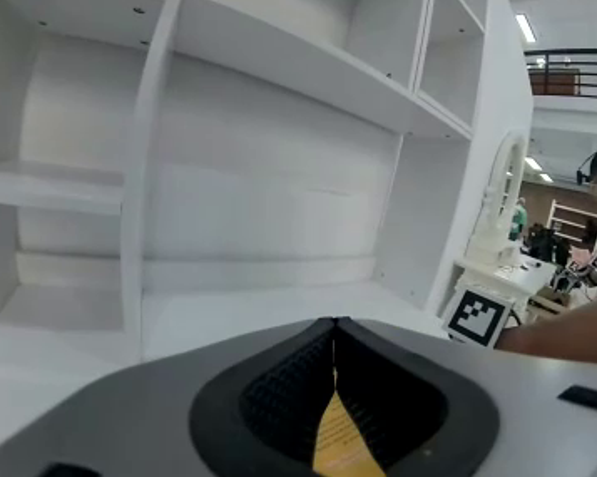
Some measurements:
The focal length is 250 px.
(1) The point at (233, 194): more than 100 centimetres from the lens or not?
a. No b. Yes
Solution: a
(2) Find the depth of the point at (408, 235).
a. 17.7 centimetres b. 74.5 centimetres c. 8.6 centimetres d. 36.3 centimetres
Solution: b
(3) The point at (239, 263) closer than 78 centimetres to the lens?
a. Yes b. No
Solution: a
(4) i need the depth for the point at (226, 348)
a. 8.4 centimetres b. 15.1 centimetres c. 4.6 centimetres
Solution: a
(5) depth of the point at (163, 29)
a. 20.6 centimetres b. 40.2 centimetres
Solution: a
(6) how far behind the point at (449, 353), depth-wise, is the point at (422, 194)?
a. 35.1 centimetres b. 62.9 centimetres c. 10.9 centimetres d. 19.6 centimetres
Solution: b
